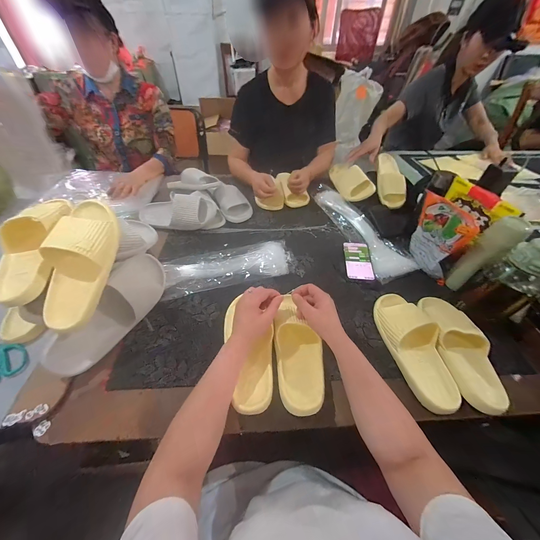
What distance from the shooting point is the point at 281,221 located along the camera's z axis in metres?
0.83

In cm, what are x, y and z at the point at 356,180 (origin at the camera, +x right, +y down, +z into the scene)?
(32.5, -33.9, 89.3)

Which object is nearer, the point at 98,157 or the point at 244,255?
the point at 244,255

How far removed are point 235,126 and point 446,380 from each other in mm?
1102

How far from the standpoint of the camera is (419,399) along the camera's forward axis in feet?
1.44

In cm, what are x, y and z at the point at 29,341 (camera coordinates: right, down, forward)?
(-48.8, 14.6, 47.9)

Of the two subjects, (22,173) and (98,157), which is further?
(98,157)

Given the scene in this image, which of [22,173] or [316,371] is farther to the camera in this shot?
[22,173]

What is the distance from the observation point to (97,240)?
0.43 m

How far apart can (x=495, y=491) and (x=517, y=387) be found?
17.15 inches

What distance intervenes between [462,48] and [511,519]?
1633mm

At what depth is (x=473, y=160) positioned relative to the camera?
969 mm

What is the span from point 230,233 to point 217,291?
0.25m

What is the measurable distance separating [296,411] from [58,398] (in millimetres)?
424

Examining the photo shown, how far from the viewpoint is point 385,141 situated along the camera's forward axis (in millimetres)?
1239

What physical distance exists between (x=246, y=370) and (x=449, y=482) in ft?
1.08

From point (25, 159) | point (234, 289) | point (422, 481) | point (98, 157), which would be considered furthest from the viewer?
point (98, 157)

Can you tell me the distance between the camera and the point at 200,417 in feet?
1.20

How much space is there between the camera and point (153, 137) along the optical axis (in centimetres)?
107.6

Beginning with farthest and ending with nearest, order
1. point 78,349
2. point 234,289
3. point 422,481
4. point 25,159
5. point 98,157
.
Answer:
point 98,157
point 25,159
point 234,289
point 78,349
point 422,481

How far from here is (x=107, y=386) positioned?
44.1 cm

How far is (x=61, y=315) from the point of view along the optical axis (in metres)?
0.42

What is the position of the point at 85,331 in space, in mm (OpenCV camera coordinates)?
(-357, 120, 458)
